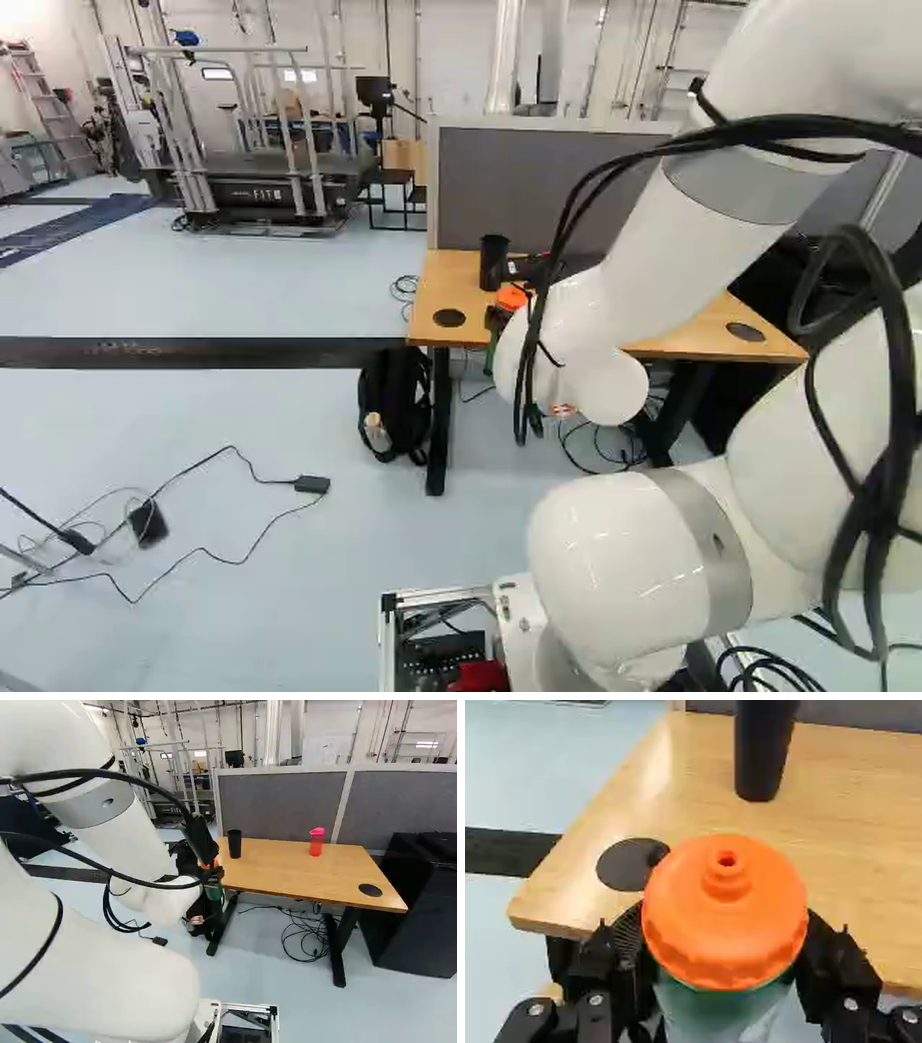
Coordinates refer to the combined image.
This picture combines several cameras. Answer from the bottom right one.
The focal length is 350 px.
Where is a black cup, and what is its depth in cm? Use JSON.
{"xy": [765, 737], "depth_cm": 46.5}
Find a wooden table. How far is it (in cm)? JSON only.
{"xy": [899, 850], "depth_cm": 46.6}
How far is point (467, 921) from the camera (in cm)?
119.9
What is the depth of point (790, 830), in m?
0.497
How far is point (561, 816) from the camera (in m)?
1.671
